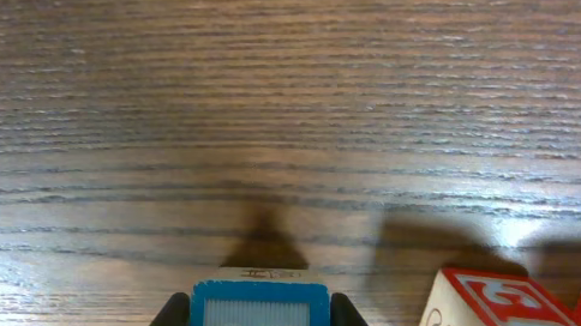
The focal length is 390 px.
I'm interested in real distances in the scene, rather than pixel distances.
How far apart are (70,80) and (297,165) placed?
0.06 m

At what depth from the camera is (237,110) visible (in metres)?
0.10

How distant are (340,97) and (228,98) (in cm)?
2.9

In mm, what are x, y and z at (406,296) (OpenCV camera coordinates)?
(35, 41, 120)

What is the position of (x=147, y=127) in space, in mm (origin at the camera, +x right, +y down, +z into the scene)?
(-38, -9, 99)

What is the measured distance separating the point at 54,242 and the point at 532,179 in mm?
136

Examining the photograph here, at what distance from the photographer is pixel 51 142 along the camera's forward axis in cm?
9.8

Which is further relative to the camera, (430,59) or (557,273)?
(557,273)

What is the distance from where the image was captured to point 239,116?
101mm

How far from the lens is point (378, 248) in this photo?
0.375ft

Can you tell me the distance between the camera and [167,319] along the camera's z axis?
0.247 feet

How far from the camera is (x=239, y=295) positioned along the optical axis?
0.270ft

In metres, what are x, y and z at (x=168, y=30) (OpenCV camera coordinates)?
(-0.030, -0.032, 0.093)

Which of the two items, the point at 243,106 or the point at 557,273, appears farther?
the point at 557,273

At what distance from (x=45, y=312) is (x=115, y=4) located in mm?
93

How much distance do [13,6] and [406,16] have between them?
3.73 inches

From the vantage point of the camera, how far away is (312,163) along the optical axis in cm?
10.6

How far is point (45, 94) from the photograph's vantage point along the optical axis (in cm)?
9.5

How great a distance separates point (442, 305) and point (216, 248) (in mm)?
66

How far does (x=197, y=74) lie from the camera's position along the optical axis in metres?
0.10
